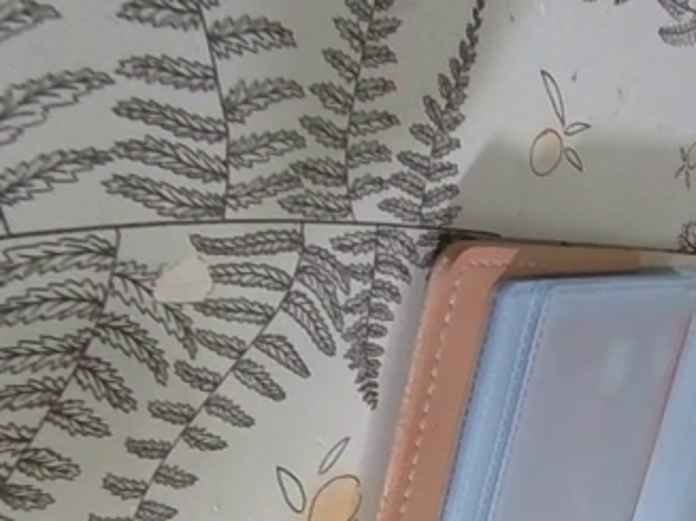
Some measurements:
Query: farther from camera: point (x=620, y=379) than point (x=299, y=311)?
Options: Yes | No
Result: Yes
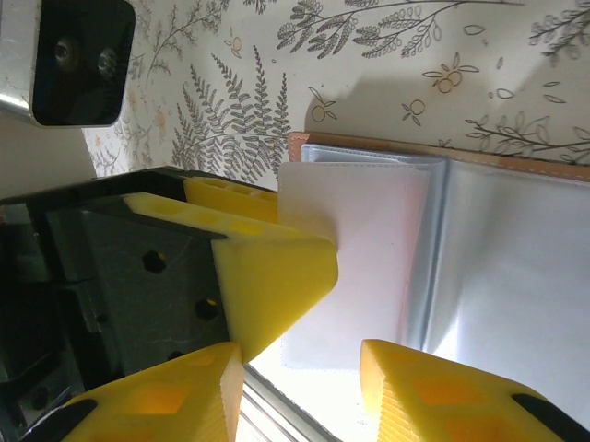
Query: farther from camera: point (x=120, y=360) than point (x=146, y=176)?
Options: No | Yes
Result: No
